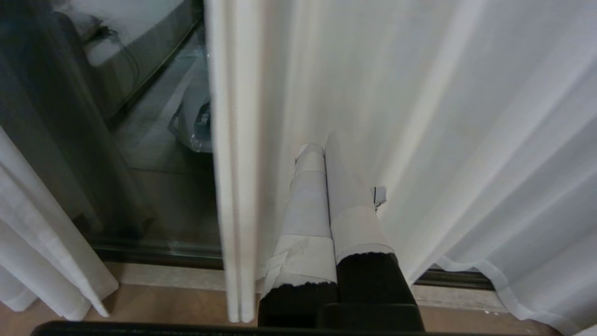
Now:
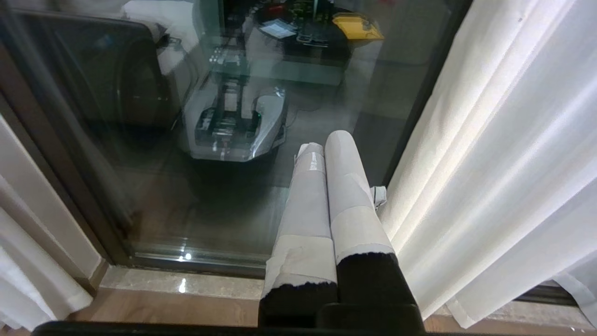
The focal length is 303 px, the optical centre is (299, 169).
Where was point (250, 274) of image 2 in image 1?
[180, 255]
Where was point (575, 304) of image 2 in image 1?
[493, 288]
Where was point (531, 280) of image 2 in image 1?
[416, 259]
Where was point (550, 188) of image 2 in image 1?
[385, 161]
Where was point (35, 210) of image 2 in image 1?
out of view
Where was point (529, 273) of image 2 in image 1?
[413, 251]
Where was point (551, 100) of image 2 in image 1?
[358, 73]
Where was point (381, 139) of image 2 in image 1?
hidden
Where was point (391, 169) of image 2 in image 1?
hidden
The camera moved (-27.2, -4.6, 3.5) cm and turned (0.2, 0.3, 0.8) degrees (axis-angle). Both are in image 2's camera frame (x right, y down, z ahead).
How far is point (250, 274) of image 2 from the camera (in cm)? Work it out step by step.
Same point in image 1: (180, 255)
Lens distortion: small
Corrected for the turn = (180, 255) rotated by (-0.2, -0.3, -0.8) degrees = (179, 258)
Shift in x = 179 - 250 = -71 px
Pixels from centre = 179 - 299 = -120 px
Depth = (focal length * move right - pixels from centre * move ahead) / shift = (303 * (-27.2) - (-120) * 3.5) / (-71) = (-8241.6 - (-420)) / (-71) = -7821.6 / (-71) = 110.2 cm
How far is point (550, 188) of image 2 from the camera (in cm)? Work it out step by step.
Same point in image 1: (385, 161)
Lens distortion: small
Corrected for the turn = (385, 161) rotated by (-0.2, -0.3, -0.8) degrees = (383, 161)
Shift in x = 383 - 550 = -167 px
Pixels from centre = 383 - 299 = 84 px
Depth = (focal length * move right - pixels from centre * move ahead) / shift = (303 * (-27.2) - 84 * 3.5) / (-167) = (-8241.6 - 294) / (-167) = -8535.6 / (-167) = 51.1 cm
